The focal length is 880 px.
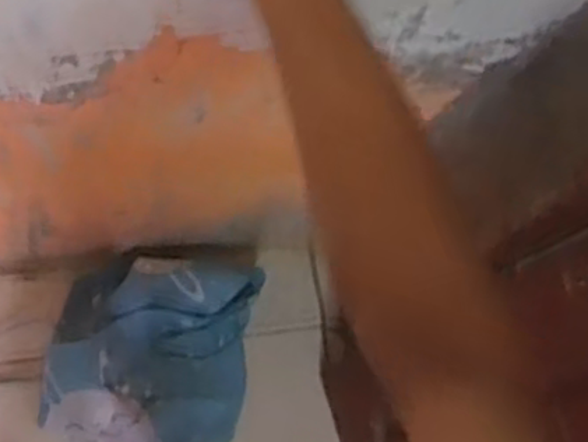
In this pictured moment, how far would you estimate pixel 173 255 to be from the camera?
4.993 ft

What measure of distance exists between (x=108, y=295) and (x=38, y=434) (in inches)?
10.32

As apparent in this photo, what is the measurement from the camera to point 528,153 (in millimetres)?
1118

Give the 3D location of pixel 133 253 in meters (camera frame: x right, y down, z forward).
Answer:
(-0.283, 0.058, 1.510)

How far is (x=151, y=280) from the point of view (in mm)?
1518

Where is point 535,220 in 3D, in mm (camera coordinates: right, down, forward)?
(286, -2, 1131)

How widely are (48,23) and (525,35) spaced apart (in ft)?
1.702

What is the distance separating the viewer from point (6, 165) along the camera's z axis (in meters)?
1.072

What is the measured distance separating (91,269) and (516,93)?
781 mm

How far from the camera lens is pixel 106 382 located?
143.0cm

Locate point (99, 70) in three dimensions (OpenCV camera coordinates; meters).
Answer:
(-0.196, -0.151, 0.859)

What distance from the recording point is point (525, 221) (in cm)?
115.0

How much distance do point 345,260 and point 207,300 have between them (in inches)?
44.05

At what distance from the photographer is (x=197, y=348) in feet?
5.052

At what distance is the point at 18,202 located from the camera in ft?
4.011

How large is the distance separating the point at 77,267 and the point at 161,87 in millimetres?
692

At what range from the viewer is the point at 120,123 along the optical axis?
0.992m

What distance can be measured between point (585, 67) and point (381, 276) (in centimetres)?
67.0
